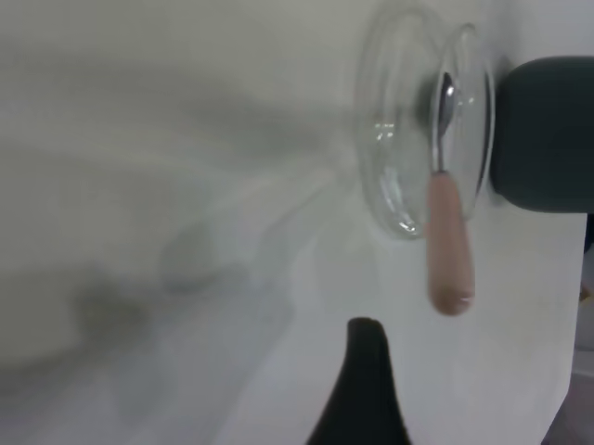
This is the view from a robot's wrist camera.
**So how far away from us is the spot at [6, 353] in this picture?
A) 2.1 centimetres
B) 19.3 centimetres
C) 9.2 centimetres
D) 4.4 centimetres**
C) 9.2 centimetres

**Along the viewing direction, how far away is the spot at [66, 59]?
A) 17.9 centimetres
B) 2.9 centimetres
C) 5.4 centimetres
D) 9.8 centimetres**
D) 9.8 centimetres

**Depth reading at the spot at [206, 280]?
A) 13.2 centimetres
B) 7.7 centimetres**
A) 13.2 centimetres

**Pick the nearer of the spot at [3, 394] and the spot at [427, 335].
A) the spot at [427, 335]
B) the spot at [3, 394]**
B) the spot at [3, 394]

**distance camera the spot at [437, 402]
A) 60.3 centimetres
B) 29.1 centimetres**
B) 29.1 centimetres

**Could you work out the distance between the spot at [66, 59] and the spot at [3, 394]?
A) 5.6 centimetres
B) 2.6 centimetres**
A) 5.6 centimetres

